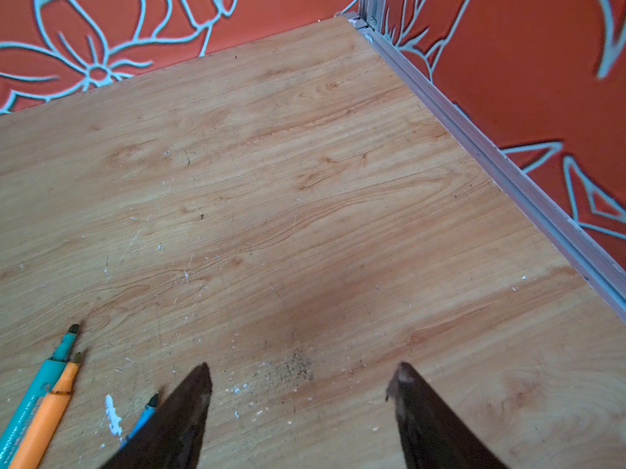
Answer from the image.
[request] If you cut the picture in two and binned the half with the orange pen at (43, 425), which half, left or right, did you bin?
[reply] Left
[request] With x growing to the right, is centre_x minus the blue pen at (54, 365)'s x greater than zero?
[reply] Yes
